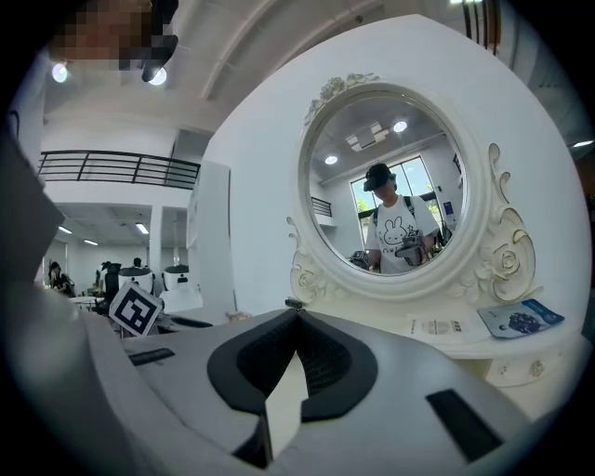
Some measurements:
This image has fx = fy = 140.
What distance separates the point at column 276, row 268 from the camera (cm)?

approx. 59.7 centimetres

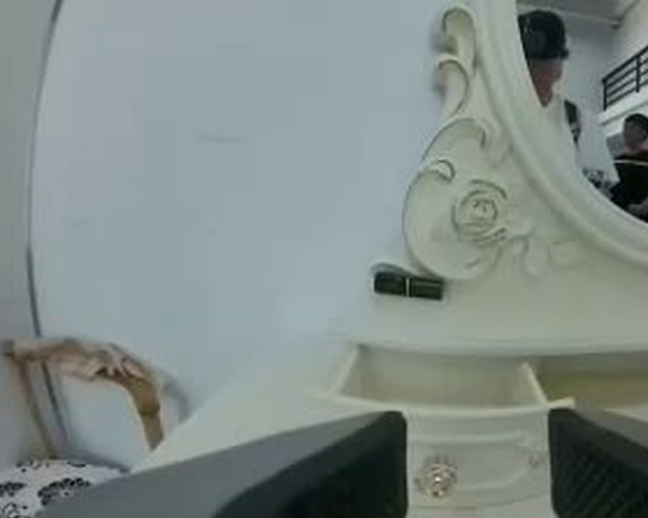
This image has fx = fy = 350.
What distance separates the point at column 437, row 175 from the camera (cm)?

approx. 35.0 centimetres

